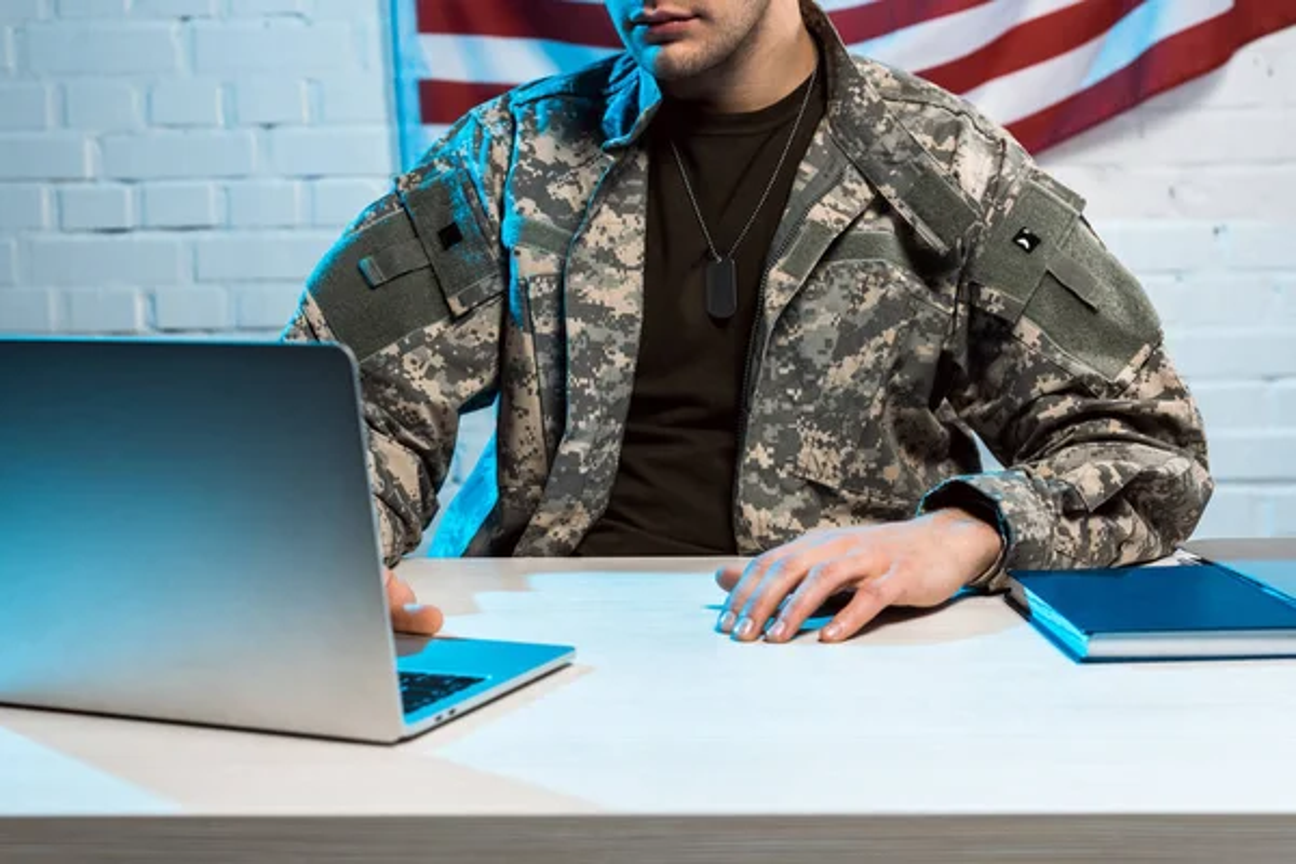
the depth at the dog tag chain located at [726, 262]? The depth is 7.5 ft.
Compute the depth of the black t-shirt located at [683, 325] in camera coordinates. Maybe 7.5 ft.
Judge whether the laptop keyboard located at [428, 687] lies more than 7.4 ft away from the camera. (yes/no) No.
ok so the surface at [662, 221] and the surface at [1065, 57], which one is further away from the camera in this shot That's the surface at [1065, 57].
Relative to the camera, is the surface at [91, 273] nearer than the surface at [765, 139]? (yes/no) No.
What's the straight distance from the dog tag chain located at [726, 262] over to the laptop keyboard located at [428, 687]? ~2.7 ft
How far from the black t-shirt located at [683, 325] is the surface at [91, 273]? The distance is about 4.1 ft.
